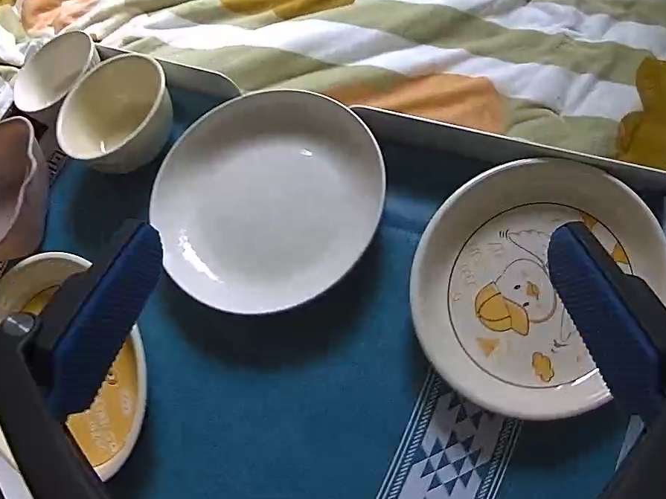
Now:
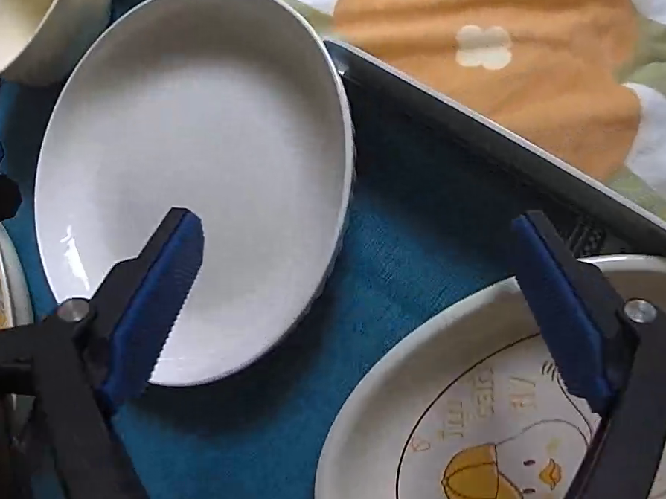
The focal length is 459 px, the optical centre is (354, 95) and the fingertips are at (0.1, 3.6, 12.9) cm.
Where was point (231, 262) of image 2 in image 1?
[311, 240]
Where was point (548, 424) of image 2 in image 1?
[516, 262]
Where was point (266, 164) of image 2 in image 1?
[322, 186]
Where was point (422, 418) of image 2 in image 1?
[450, 280]
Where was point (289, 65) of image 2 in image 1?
[325, 130]
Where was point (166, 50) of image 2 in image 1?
[235, 135]
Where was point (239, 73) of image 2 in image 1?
[290, 142]
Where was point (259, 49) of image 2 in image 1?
[304, 126]
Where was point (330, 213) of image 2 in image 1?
[371, 198]
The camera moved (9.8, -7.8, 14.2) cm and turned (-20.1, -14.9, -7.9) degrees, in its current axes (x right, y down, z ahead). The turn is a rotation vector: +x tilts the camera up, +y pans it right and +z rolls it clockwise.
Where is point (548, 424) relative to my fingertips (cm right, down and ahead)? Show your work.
Same point in image 1: (516, 262)
Lens distortion: too large to triangulate
Depth ≈ 11.6 cm
Right of the camera ≈ 6.6 cm
Down from the camera ≈ 11.2 cm
Offset = (right, down, depth) − fingertips = (6.6, 11.2, 11.6) − (0.1, 3.6, 12.9) = (6.5, 7.6, -1.3) cm
Between the fingers? no
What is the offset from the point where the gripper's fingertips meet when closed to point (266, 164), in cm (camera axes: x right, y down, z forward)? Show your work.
Same point in image 1: (322, 186)
Lens distortion: small
Corrected for the turn = (322, 186) rotated by (20.1, 14.9, 7.9) degrees = (442, 26)
Shift in x = 442 − 266 = 176 px
Pixels from centre = 442 − 354 = 88 px
Depth = (focal length × move right − pixels from centre × move ahead) ÷ shift = (459 × 9.8 − 88 × 14.2) ÷ 176 = (4498.2 − 1249.6) ÷ 176 = 3248.6 ÷ 176 = 18.5 cm
Right of the camera = (x − centre x) × depth ÷ focal length = (266 − 354) × 18.5 ÷ 459 = -3.5 cm
Down from the camera = (y − centre y) × depth ÷ focal length = (164 − 95) × 18.5 ÷ 459 = 2.8 cm
Offset = (right, down, depth) − fingertips = (-3.5, 2.8, 18.5) − (0.1, 3.6, 12.9) = (-3.6, -0.8, 5.6) cm
Between the fingers? no
